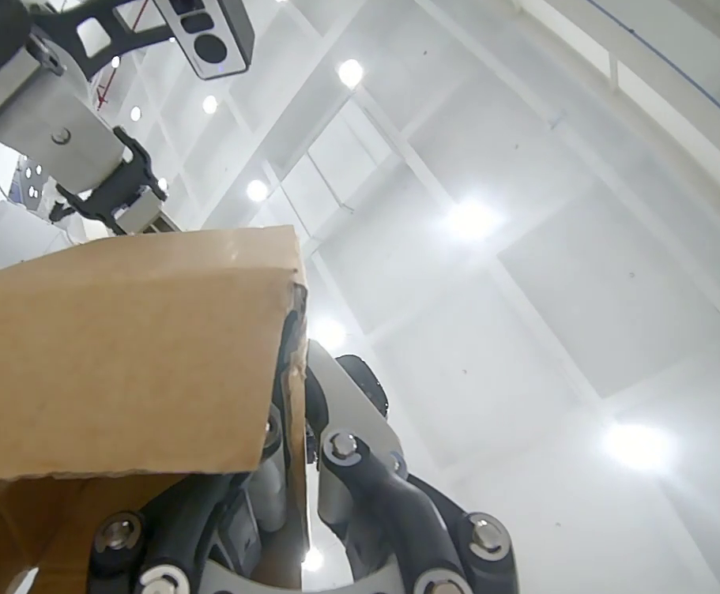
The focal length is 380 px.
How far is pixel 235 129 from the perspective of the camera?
631.5cm

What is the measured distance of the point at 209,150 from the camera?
21.438ft

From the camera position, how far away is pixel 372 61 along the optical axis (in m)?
5.78

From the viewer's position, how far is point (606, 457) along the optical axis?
4403mm

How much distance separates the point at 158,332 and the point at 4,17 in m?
0.11

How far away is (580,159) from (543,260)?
116.6 centimetres

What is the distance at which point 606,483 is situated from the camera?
438.4 cm

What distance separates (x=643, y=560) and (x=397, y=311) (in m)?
4.06

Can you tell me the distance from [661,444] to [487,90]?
14.956 feet

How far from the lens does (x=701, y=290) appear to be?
420.8cm

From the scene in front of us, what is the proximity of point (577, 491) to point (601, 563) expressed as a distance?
2.923ft

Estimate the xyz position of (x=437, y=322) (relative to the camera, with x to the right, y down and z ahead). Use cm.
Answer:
(101.7, 35.1, 523.2)

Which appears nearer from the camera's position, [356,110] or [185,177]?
[356,110]

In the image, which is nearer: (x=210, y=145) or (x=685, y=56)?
(x=685, y=56)

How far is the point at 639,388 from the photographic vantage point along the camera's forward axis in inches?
172.21

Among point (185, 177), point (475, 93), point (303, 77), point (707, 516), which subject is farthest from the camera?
point (185, 177)

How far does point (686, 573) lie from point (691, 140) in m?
4.54

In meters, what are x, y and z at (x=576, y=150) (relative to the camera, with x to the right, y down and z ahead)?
(2.422, -1.639, 4.784)

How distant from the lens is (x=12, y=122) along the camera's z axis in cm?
14.1

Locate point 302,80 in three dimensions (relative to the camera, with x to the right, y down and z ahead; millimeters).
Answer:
(-867, -3224, 5924)

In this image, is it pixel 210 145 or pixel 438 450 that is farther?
pixel 210 145

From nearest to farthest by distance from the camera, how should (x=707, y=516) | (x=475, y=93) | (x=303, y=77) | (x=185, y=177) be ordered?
(x=707, y=516) → (x=475, y=93) → (x=303, y=77) → (x=185, y=177)

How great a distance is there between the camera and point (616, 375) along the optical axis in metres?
4.47
